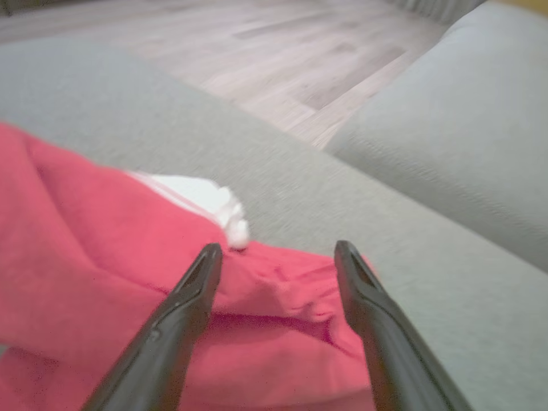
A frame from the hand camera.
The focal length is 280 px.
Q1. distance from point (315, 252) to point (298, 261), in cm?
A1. 2.0

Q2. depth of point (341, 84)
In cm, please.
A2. 133.6

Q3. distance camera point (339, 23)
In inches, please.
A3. 80.2

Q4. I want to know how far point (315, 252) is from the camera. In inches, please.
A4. 7.3

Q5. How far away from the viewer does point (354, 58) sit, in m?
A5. 1.601

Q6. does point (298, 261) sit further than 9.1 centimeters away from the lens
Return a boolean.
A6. True

